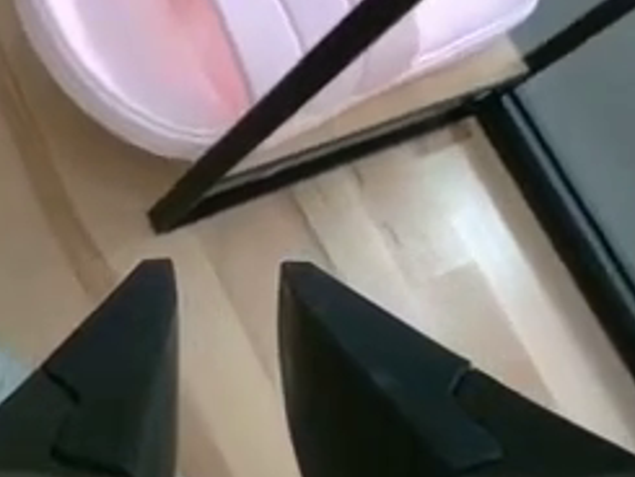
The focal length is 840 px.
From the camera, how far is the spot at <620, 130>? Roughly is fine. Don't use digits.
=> One hundred ninety-eight centimetres.
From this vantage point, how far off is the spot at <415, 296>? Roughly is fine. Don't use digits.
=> Thirty-nine centimetres.
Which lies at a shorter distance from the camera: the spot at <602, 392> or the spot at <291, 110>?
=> The spot at <291, 110>.
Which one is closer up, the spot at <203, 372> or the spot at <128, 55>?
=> The spot at <128, 55>.
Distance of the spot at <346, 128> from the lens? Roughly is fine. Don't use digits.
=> Thirty-five centimetres.
